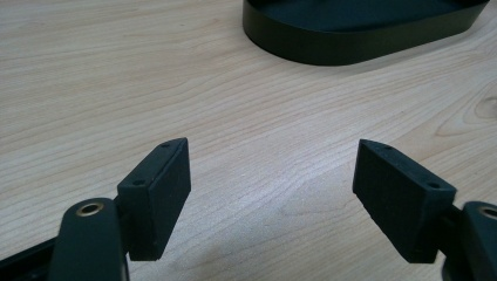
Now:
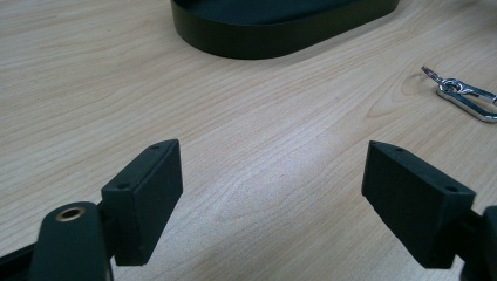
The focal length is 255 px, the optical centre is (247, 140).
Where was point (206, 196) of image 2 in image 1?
[270, 189]
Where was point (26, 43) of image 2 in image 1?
[112, 31]
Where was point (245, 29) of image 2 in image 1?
[316, 35]
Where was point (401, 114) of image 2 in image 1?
[474, 136]
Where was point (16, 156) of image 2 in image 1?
[102, 128]
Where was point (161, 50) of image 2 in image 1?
[229, 48]
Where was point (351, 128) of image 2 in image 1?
[417, 144]
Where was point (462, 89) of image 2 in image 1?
out of view
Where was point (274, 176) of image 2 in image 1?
[337, 180]
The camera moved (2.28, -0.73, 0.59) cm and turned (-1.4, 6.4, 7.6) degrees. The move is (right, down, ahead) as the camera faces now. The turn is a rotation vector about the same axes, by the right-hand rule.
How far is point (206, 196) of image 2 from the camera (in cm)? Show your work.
In image 1: (270, 189)
Lens distortion: small
Without the rotation = (270, 189) rotated by (1.4, -6.4, -7.6) degrees = (247, 181)
Shift in x = 247 - 206 = 41 px
Pixels from centre = 247 - 247 = 0 px
Depth = (focal length · move right - pixels from centre · move ahead) / shift = (255 · 2.28 - 0 · 0.59) / 41 = (581.4 - 0) / 41 = 581.4 / 41 = 14.2 cm
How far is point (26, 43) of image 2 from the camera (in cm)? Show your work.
In image 1: (112, 31)
Lens distortion: small
Without the rotation = (112, 31) rotated by (1.4, -6.4, -7.6) degrees = (56, 38)
Shift in x = 56 - 26 = 30 px
Pixels from centre = 56 - 247 = -191 px
Depth = (focal length · move right - pixels from centre · move ahead) / shift = (255 · 2.28 - (-191) · 0.59) / 30 = (581.4 - (-112.69)) / 30 = 694.09 / 30 = 23.1 cm
